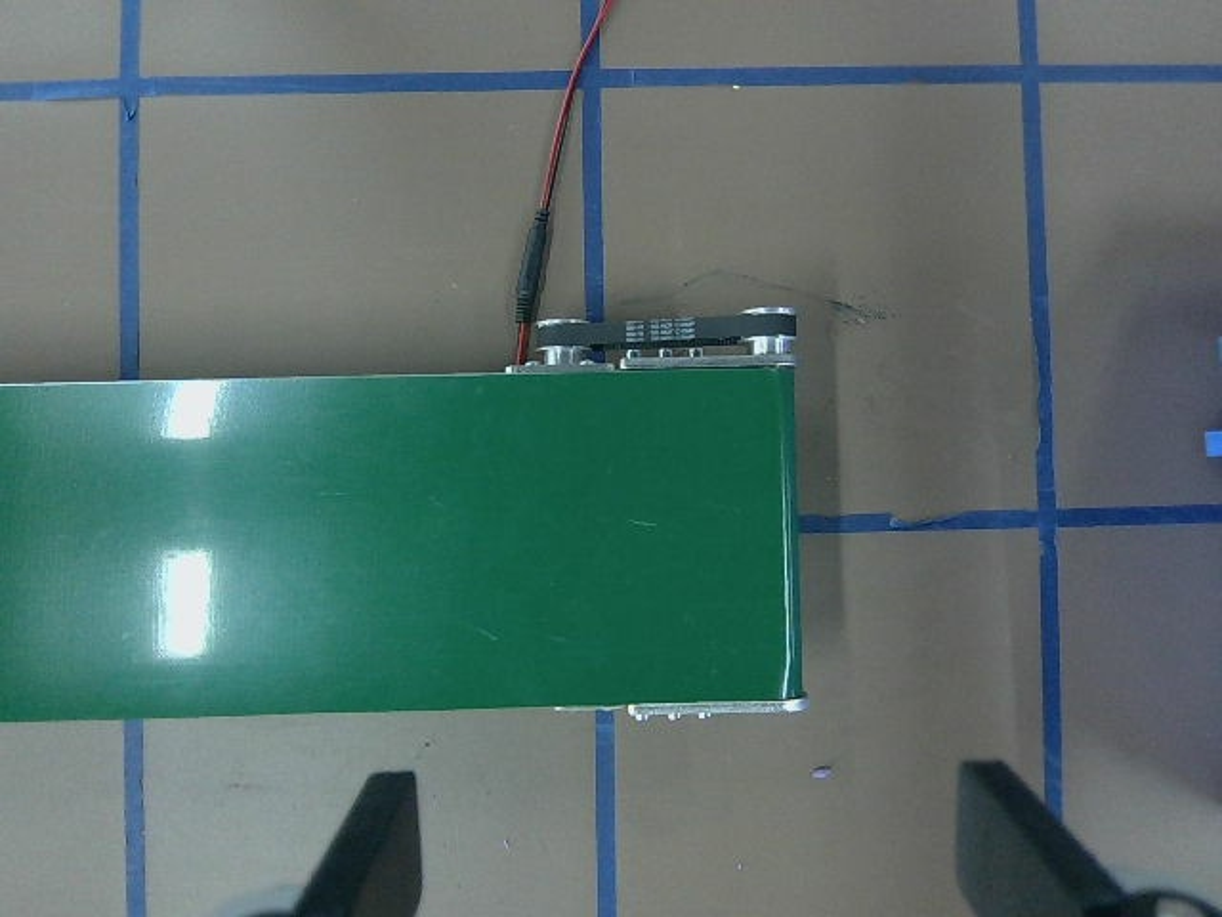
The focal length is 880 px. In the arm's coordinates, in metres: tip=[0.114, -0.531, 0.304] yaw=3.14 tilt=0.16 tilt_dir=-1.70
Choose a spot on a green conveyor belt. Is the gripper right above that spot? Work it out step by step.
Green conveyor belt: pixel (380, 556)
Spot straight below the gripper: (635, 623)
Gap right in the picture ~ -0.113 m
Gap up in the picture ~ 0.033 m
Picture right, in the arm's axes = (cos(yaw), sin(yaw)) = (cos(3.14), sin(3.14)) = (-1.000, 0.002)
Picture up, in the arm's axes = (-sin(yaw), cos(yaw)) = (-0.002, -1.000)
Move = gap right * picture right + gap up * picture up = -0.113 * (-1.000, 0.002) + 0.033 * (-0.002, -1.000) = (0.113, -0.033) m
Target = tip + move = (0.114, -0.531) + (0.113, -0.033) = (0.227, -0.564) m
Distance to move = sqrt(0.113**2 + (-0.033)**2) = 0.118 m
Lined up (within 0.02 m)? 0.118 >= 0.02, so no
